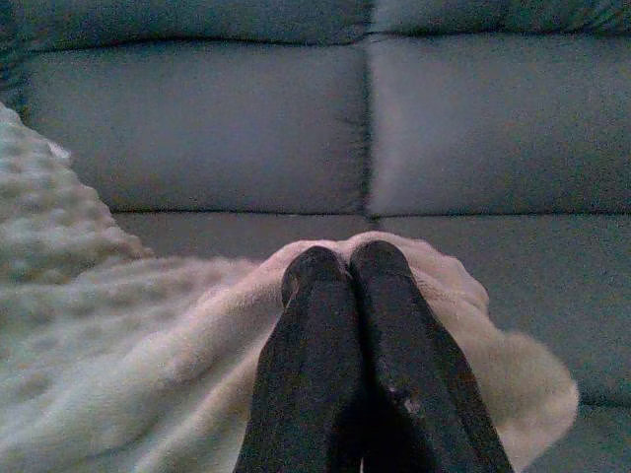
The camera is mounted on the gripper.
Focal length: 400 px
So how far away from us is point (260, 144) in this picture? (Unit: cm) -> about 60.4 centimetres
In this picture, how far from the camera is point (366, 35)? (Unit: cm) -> about 61.3 centimetres
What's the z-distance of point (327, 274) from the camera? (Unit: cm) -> about 8.1 centimetres
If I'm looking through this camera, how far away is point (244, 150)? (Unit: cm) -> about 60.2 centimetres
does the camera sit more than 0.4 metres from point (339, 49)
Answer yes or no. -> yes
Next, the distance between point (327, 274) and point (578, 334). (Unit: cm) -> about 43.7 centimetres
